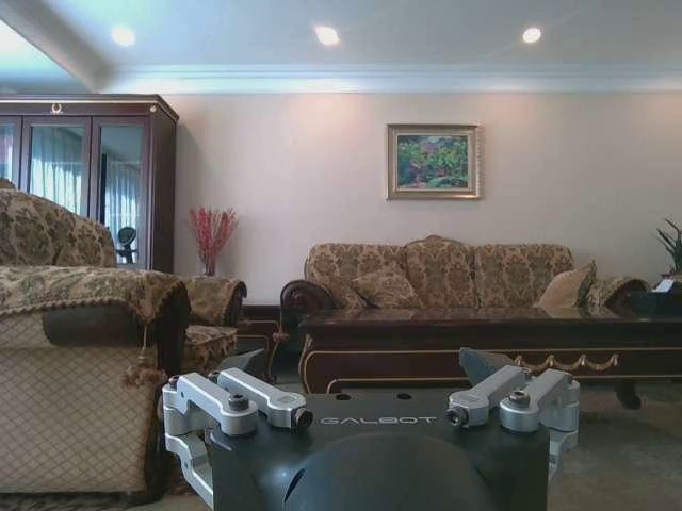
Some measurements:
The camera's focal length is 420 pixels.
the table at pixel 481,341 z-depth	1391 millimetres
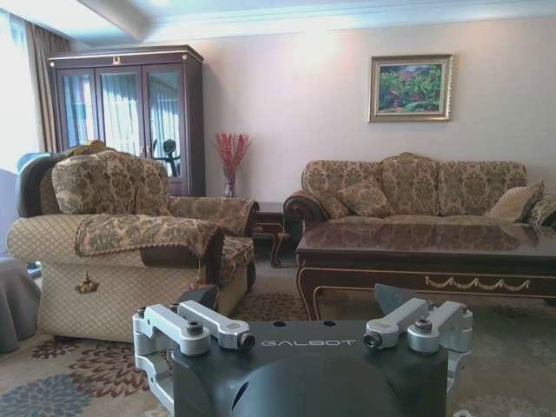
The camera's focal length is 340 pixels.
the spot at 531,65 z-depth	3220 millimetres
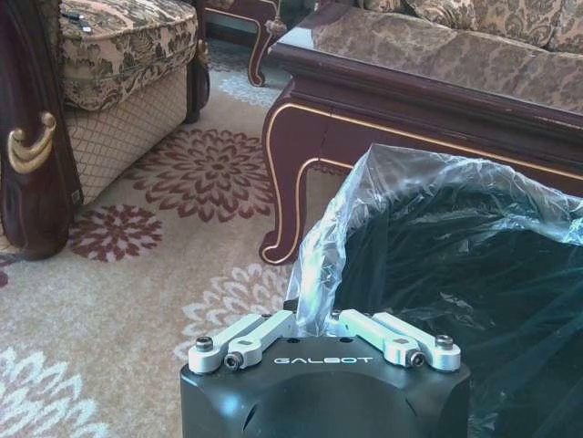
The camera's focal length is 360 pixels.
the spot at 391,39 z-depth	798 millimetres
